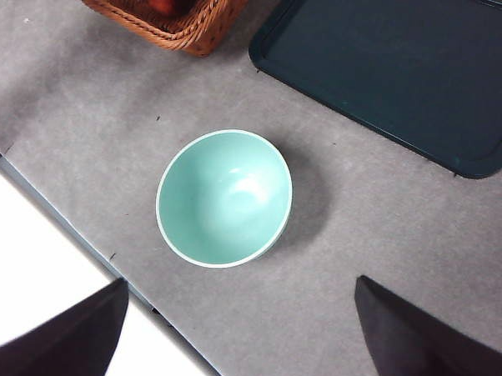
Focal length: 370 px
Does the brown woven wicker basket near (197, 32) lie left or right of the jaws?
Answer: Left.
For the fingers to point straight at the dark tray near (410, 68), how much horizontal and vertical travel is needed? No need to be exact.
Answer: Shift 154 mm right and 58 mm up.
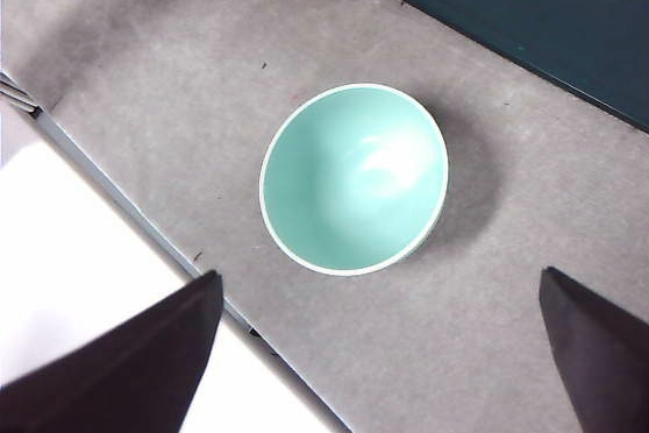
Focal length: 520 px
Does the teal bowl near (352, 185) lie left or right of the jaws?
Answer: Left.
